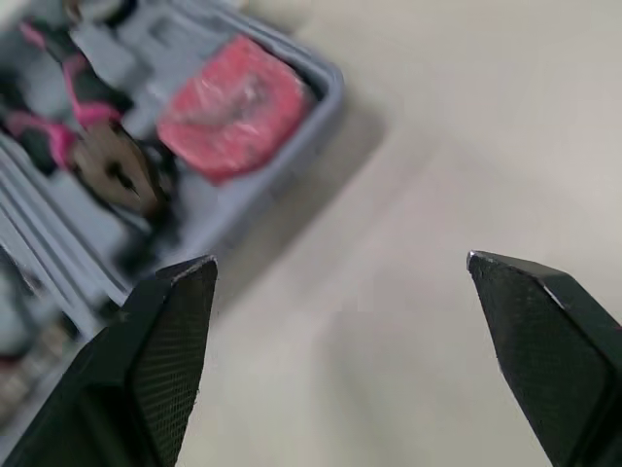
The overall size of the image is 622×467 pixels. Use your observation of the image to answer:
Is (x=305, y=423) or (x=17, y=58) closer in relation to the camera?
(x=305, y=423)

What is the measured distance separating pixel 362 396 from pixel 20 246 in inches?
6.22

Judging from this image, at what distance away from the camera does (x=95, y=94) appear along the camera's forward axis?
0.595 ft

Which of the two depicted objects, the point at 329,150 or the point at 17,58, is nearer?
the point at 329,150

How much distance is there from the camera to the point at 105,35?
0.683ft

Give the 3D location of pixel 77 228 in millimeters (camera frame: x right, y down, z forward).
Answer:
(-98, -3, 159)

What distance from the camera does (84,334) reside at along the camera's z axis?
0.14m

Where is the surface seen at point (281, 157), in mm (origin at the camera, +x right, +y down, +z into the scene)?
(-10, -28, 137)

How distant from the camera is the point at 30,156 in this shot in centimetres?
18.3

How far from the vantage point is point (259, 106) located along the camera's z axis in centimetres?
14.3

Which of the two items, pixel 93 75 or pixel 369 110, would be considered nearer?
pixel 369 110

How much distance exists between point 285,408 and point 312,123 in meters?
0.10

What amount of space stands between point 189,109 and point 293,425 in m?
0.13

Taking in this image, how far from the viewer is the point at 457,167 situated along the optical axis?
0.14m

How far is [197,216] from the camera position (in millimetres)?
149

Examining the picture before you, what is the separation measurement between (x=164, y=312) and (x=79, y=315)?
0.10 m

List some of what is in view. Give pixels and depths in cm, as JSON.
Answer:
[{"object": "tape measure", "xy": [234, 108], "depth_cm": 14.7}]

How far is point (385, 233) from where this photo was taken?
0.445 feet
